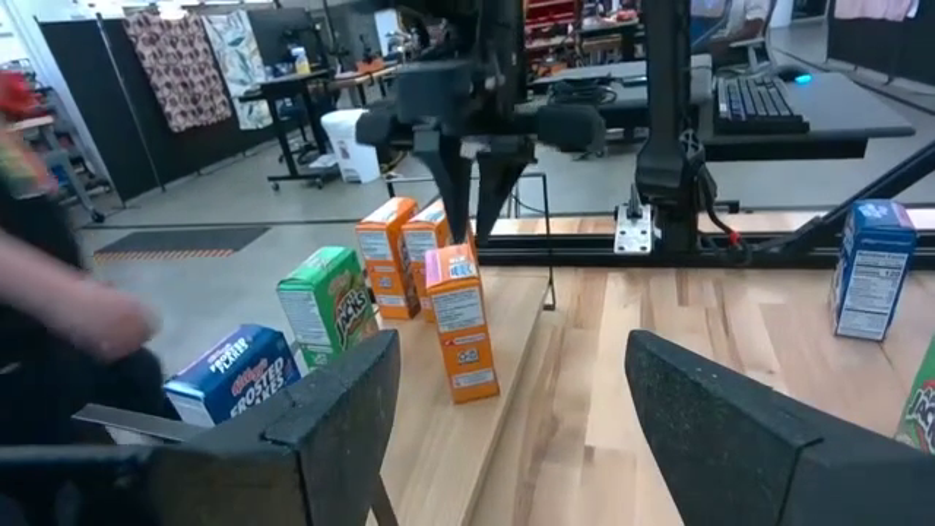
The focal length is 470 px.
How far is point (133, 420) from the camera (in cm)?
25.9
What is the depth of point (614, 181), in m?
3.32
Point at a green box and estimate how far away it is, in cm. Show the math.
Pixel: (323, 291)
Edges: (288, 319), (365, 291)
Apparent size = √((365 − 288)² + (319 − 291)²) = 82 px
True size ≈ 7.8 cm
Distance = focal length × true size / apparent size = 470 × 7.8 / 82 = 44.7 cm
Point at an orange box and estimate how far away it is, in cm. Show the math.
Pixel: (384, 253)
Edges: (386, 203), (388, 317)
Apparent size = √((388 − 386)² + (317 − 203)²) = 114 px
True size ≈ 13.4 cm
Distance = focal length × true size / apparent size = 470 × 13.4 / 114 = 55.2 cm
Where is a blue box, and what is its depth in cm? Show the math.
Pixel: (878, 247)
Edges: (858, 336), (888, 201)
Apparent size = √((888 − 858)² + (336 − 201)²) = 138 px
True size ≈ 13.6 cm
Distance = focal length × true size / apparent size = 470 × 13.6 / 138 = 46.3 cm
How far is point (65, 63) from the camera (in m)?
4.19
